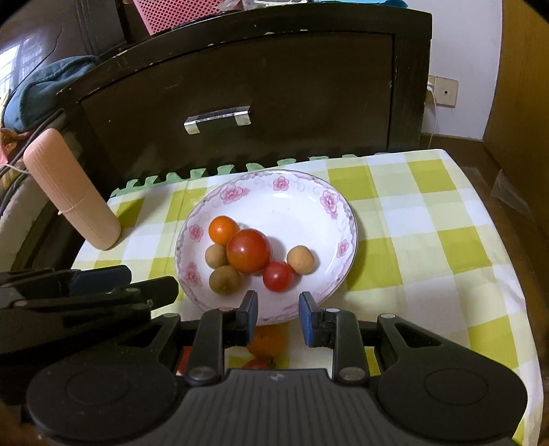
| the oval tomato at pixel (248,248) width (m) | 0.041 |
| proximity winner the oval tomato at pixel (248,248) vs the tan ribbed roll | oval tomato |
